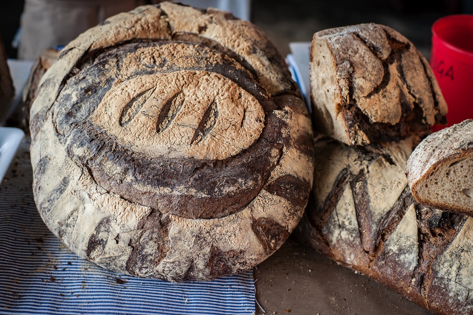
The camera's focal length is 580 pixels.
Depth estimate for the rustic bread loaf at (172, 144), please. Round it.
75 centimetres

please estimate depth for pixel (359, 131)
Round it.
81 centimetres

depth of pixel (93, 122)
Round it.
77 centimetres

What's the z-distance of pixel (182, 232) from the camera? Round it.
74 centimetres

